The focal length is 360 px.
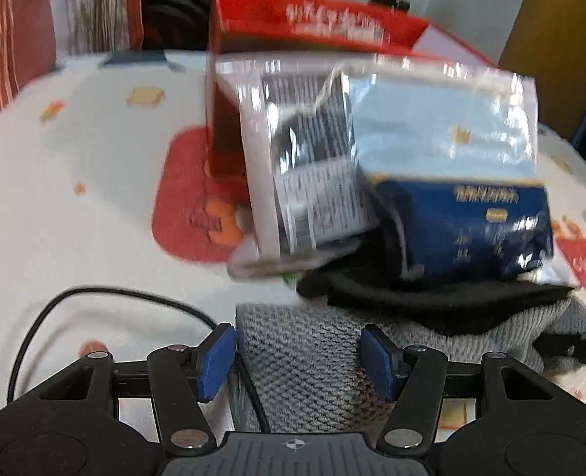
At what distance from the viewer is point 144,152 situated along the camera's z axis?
309mm

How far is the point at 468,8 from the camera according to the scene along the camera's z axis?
2.685 feet

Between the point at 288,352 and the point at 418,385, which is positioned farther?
the point at 288,352

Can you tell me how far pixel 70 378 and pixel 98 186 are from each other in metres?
0.23

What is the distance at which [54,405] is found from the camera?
0.198 ft

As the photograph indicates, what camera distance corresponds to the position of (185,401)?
0.07 meters

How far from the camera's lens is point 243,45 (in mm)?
223

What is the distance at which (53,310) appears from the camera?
18.9cm

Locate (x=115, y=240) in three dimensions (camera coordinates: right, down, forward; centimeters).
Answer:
(-12.7, 0.1, 23.7)

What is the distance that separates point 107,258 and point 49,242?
0.05 meters

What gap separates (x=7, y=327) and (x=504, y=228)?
0.33m

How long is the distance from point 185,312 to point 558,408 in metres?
0.20

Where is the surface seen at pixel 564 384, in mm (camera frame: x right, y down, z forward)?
(216, 115, 211)

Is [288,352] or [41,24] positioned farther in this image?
[41,24]

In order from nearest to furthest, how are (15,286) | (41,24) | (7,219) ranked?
1. (15,286)
2. (7,219)
3. (41,24)

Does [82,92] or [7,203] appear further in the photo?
[82,92]

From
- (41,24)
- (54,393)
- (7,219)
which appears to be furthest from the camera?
(41,24)

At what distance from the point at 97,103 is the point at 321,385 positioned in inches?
15.47

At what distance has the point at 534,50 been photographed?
0.62 m

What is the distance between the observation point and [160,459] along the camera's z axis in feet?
0.17

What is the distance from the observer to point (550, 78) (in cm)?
66.4

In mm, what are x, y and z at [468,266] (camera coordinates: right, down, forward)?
(108, 17, 206)

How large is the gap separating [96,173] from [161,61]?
0.29 metres
